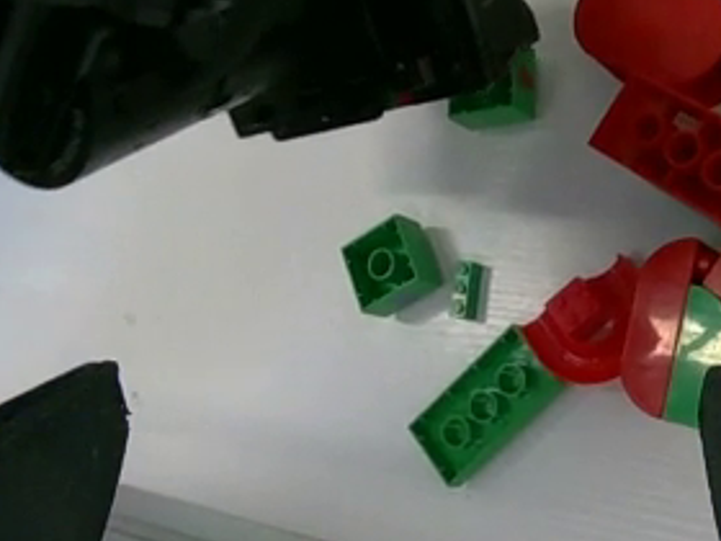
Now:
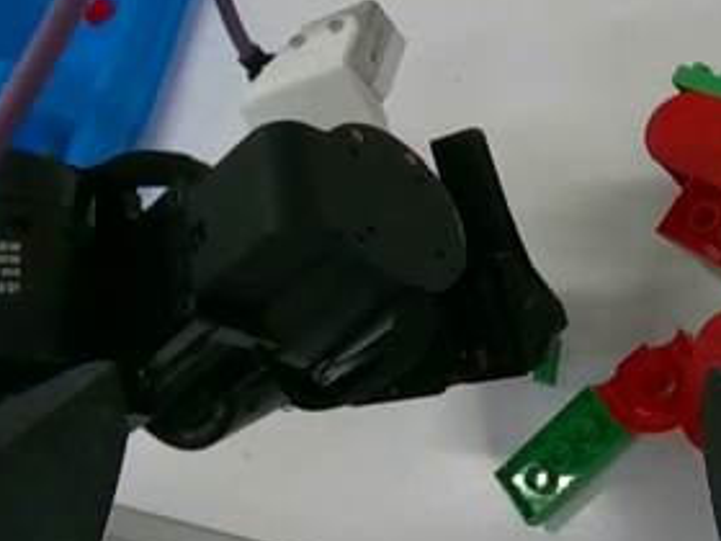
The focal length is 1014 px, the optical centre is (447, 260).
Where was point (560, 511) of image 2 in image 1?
[483, 470]
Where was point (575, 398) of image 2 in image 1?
[499, 339]
